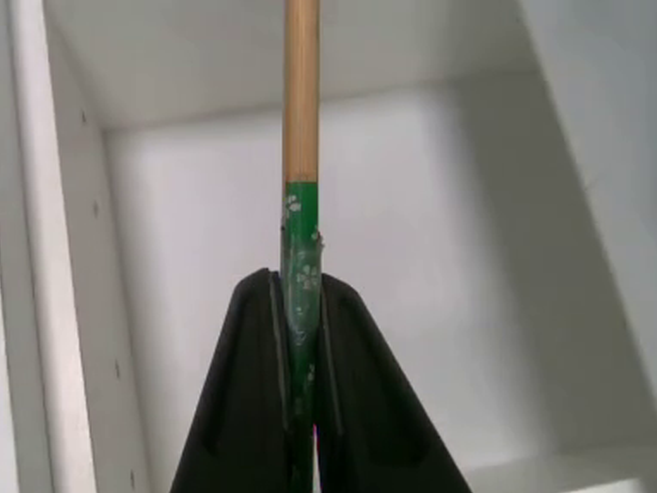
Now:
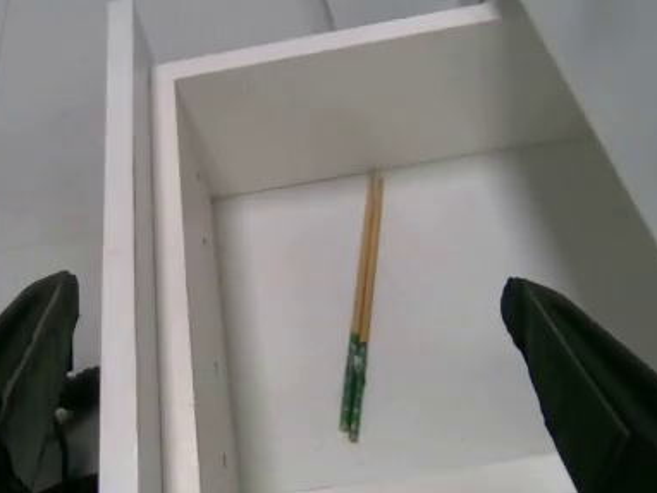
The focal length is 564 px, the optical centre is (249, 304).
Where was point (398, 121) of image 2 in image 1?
[328, 49]
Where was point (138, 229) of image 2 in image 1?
[9, 247]
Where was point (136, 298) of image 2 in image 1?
[15, 350]
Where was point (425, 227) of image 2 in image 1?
[352, 174]
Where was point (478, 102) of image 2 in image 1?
[422, 31]
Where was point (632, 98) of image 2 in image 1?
[624, 111]
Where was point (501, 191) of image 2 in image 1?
[434, 132]
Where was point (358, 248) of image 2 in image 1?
[278, 199]
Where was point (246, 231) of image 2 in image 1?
[148, 174]
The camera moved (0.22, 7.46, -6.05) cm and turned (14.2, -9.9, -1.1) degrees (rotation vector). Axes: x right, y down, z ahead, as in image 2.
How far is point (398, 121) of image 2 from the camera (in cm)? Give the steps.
Same point in image 1: (328, 49)
Lens distortion: small
Corrected for the turn = (328, 49) rotated by (-14.2, 9.9, 1.1) degrees = (425, 199)
Parallax in y = 199 - 121 = 78 px
Pixels from centre = 199 - 304 = -105 px
Depth = (focal length × move down - pixels from centre × move ahead) / parallax = (564 × 7.46 - (-105) × (-6.05)) / 78 = (4207.44 - 635.25) / 78 = 3572.19 / 78 = 45.8 cm
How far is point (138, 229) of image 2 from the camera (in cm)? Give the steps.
Same point in image 1: (9, 247)
Lens distortion: small
Corrected for the turn = (9, 247) rotated by (-14.2, 9.9, 1.1) degrees = (116, 384)
Parallax in y = 384 - 229 = 155 px
Pixels from centre = 384 - 304 = 80 px
Depth = (focal length × move down - pixels from centre × move ahead) / parallax = (564 × 7.46 - 80 × (-6.05)) / 155 = (4207.44 - (-484)) / 155 = 4691.44 / 155 = 30.3 cm
